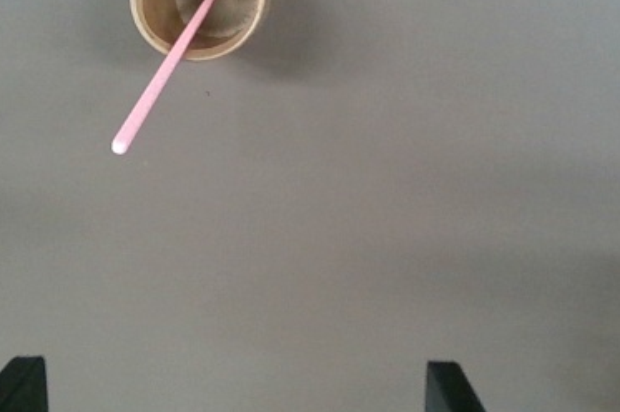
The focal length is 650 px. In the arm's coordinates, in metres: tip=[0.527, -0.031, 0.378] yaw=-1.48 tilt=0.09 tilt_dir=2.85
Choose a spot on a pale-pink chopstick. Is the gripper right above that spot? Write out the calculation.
Pale-pink chopstick: at (145, 102)
Going straight down, the gripper lands at: (282, 122)
Offset right in the picture ≈ -0.070 m
Offset up in the picture ≈ 0.044 m
Picture right, in the arm's axes = (cos(yaw), sin(yaw)) = (cos(-1.48), sin(-1.48)) = (0.091, -0.996)
Picture up, in the arm's axes = (-sin(yaw), cos(yaw)) = (0.996, 0.091)
Move = offset right × picture right + offset up × picture up = -0.070 × (0.091, -0.996) + 0.044 × (0.996, 0.091) = (0.037, 0.074) m
Target = tip + move = (0.527, -0.031) + (0.037, 0.074) = (0.564, 0.043) m
Length of the move = √(0.037² + 0.074²) = 0.083 m
Lined up (within 0.02 m)? 0.083 ≥ 0.02, so no
